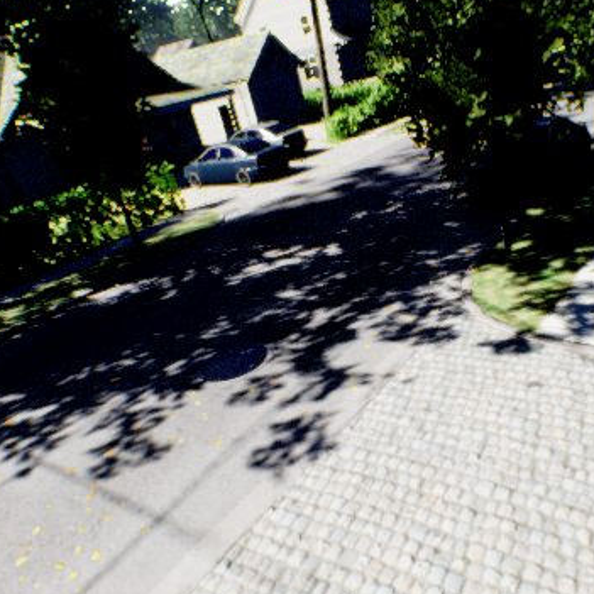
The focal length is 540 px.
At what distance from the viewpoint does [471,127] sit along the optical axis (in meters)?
8.43

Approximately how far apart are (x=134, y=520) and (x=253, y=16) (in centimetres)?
5534

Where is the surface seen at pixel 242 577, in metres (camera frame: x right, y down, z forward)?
(-0.47, 2.59, 4.96)

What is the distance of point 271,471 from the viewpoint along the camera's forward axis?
6244mm

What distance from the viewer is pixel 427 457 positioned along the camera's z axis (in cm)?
563

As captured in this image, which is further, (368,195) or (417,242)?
(368,195)

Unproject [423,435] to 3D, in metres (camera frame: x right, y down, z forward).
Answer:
(1.48, 1.60, 5.98)

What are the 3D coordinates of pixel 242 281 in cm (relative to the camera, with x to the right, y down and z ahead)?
(-109, -30, 1237)

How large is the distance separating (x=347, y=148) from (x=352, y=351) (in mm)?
18555

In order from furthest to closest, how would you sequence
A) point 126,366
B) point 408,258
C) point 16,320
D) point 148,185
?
point 148,185
point 16,320
point 408,258
point 126,366

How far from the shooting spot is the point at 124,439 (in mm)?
7767

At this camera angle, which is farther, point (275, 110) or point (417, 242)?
point (275, 110)

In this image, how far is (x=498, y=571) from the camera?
4.22 meters

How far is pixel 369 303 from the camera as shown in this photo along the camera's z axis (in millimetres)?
9655

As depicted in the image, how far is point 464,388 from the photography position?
21.6ft

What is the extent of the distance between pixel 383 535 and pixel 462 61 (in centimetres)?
667

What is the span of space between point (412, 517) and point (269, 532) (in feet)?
4.73

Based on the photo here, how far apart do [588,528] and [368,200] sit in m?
12.8

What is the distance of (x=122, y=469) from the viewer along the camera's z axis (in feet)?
23.4

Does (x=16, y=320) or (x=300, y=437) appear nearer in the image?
(x=300, y=437)

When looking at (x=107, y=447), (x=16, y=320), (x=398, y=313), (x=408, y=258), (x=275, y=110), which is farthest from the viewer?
(x=275, y=110)

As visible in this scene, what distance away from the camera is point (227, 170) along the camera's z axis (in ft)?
72.9

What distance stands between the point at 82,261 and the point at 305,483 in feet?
42.9
